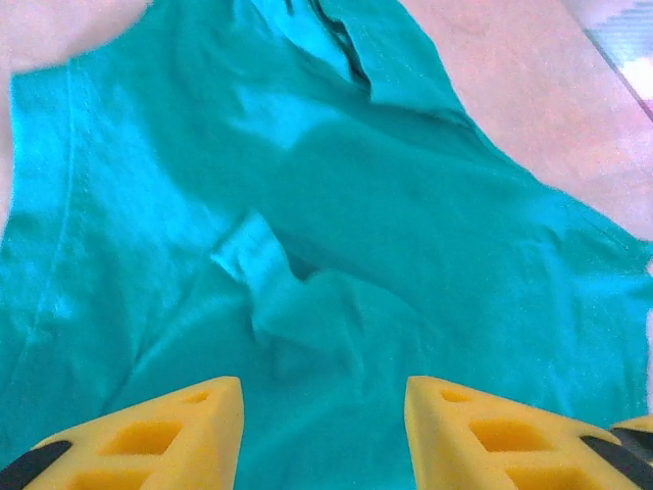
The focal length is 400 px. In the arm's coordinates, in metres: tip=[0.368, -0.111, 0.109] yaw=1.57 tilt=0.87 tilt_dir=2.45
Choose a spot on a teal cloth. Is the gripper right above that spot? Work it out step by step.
Teal cloth: pixel (263, 196)
Where the gripper would land: (192, 364)
Offset right in the picture ≈ 0.030 m
Offset up in the picture ≈ 0.076 m
Picture right, in the arm's axes = (cos(yaw), sin(yaw)) = (cos(1.57), sin(1.57)) = (0.001, 1.000)
Picture up, in the arm's axes = (-sin(yaw), cos(yaw)) = (-1.000, 0.001)
Move = offset right × picture right + offset up × picture up = 0.030 × (0.001, 1.000) + 0.076 × (-1.000, 0.001) = (-0.076, 0.030) m
New position = tip + move = (0.368, -0.111) + (-0.076, 0.030) = (0.292, -0.081) m
Length of the move = √((-0.076)² + 0.030²) = 0.082 m
Lined up (within 0.02 m)? 0.082 ≥ 0.02, so no
